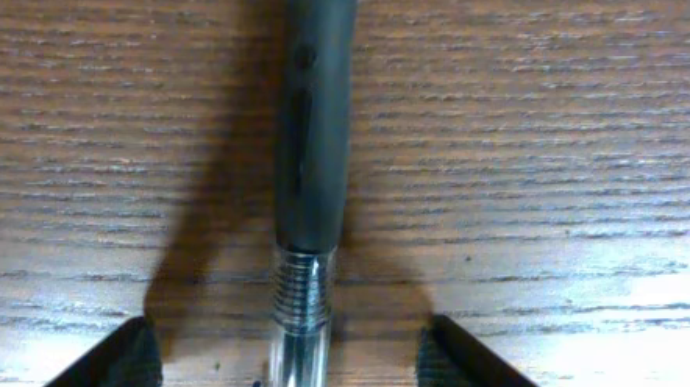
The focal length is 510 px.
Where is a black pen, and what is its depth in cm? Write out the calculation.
Position in the image: (312, 144)
Edges: (275, 160), (347, 166)
Apparent span = sqrt((347 - 275)**2 + (166 - 160)**2) = 72 px
True span ~ 1.1 cm
Distance from the camera = focal length * true span / apparent span = 510 * 1.1 / 72 = 7.8 cm
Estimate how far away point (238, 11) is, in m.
0.08
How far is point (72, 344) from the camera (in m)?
0.10
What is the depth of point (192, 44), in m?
0.09
